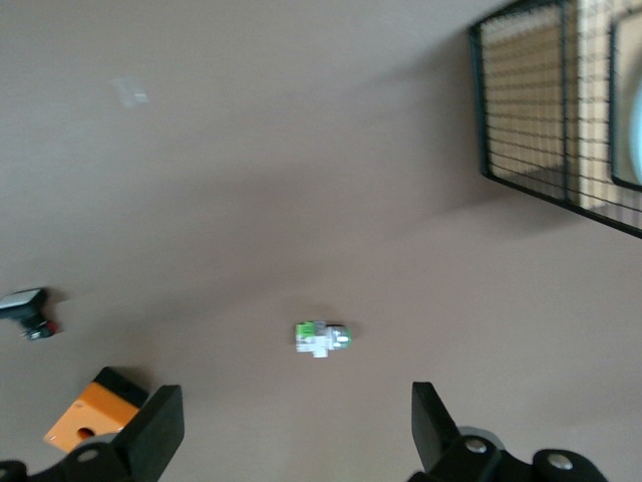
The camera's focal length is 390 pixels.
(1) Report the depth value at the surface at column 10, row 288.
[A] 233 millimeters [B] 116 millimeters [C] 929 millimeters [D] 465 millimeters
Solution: D
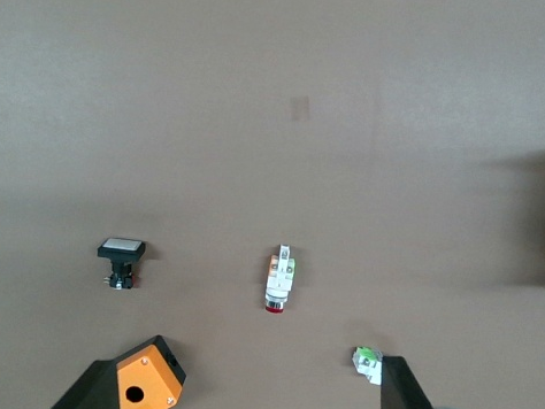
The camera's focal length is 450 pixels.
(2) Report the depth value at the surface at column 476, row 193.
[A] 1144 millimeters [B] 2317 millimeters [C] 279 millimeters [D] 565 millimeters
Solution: D
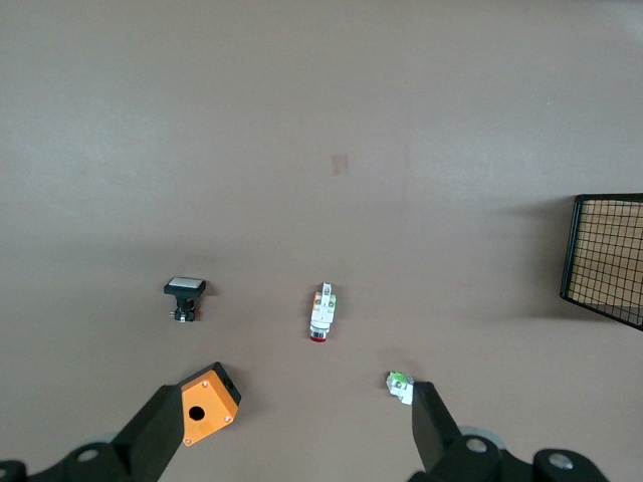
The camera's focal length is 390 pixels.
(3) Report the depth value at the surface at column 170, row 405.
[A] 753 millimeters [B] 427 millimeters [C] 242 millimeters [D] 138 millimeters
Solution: D
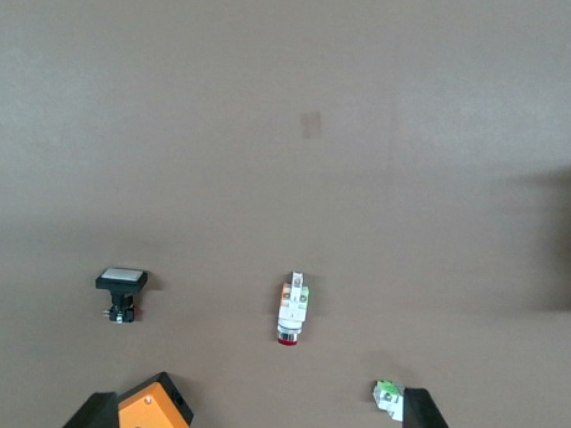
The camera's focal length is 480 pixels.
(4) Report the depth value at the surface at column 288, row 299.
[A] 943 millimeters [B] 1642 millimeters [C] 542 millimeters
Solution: C
